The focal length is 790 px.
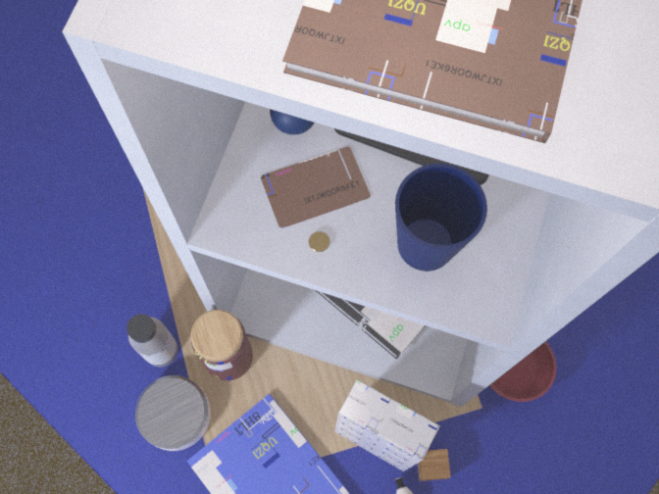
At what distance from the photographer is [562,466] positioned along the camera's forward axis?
944 millimetres

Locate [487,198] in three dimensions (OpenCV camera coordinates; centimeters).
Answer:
(14.0, -4.3, 70.4)

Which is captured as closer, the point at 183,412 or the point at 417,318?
the point at 417,318

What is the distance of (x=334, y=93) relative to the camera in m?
0.387

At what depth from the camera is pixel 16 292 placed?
3.290 ft

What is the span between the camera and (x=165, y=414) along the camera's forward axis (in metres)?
0.922

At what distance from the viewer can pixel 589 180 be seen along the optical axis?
1.227 feet

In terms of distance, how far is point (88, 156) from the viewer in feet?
3.498

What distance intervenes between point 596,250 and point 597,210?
41mm

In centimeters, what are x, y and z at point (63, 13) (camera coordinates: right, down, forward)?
(-38.3, -33.7, 113.9)

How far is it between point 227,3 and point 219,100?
0.807 feet

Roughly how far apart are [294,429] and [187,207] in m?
0.389

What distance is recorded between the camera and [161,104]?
51.8cm

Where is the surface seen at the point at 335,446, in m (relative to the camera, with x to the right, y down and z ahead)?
(0.008, 0.238, 0.947)

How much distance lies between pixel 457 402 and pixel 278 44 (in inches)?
25.36

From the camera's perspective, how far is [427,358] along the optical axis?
3.174 feet

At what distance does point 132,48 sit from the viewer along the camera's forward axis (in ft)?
1.292

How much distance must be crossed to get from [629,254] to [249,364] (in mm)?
609

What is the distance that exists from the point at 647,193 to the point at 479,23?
0.114 metres
